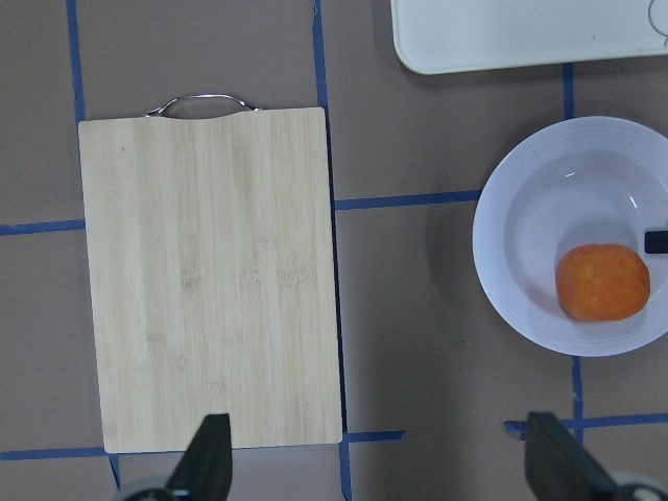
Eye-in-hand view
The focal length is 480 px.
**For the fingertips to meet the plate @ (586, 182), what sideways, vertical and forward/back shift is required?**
right: 22.5 cm, up: 9.0 cm and forward: 32.0 cm

